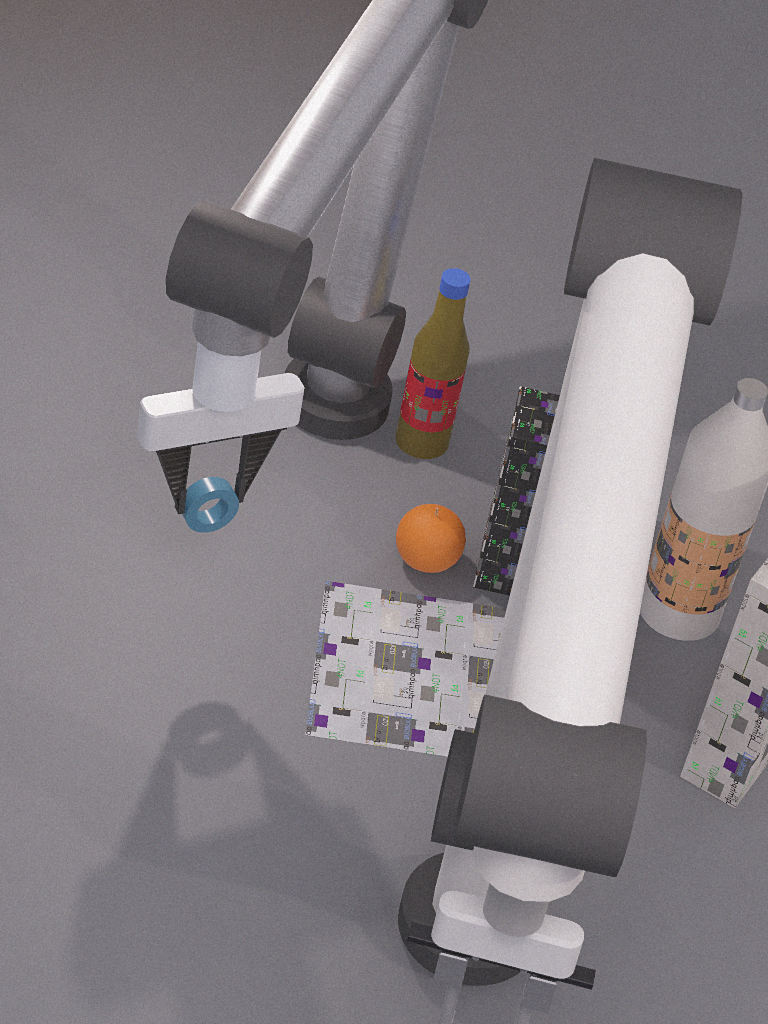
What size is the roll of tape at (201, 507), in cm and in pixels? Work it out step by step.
Actual span ≈ 5.2 cm
Edge pixels: (184, 516), (233, 492)
Apparent span = √((233 - 184)² + (516 - 492)²) = 55 px
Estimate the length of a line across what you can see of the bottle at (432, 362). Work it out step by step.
Actual span ≈ 5.8 cm
Edge pixels: (411, 358), (465, 369)
Apparent span = √((465 - 411)² + (369 - 358)²) = 55 px
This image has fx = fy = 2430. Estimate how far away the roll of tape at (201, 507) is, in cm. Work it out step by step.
Depth = focal length · actual span / apparent span = 2430 · 5.2 / 55 = 229.7 cm
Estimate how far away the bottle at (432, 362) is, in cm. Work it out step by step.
Depth = focal length · actual span / apparent span = 2430 · 5.8 / 55 = 256.3 cm
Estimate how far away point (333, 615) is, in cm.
246.1
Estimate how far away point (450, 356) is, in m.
2.550
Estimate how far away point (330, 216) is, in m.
2.932
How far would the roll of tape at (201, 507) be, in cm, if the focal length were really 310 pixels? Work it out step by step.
Depth = focal length · actual span / apparent span = 310 · 5.2 / 55 = 29.3 cm
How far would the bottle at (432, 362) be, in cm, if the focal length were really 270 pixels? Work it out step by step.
Depth = focal length · actual span / apparent span = 270 · 5.8 / 55 = 28.5 cm
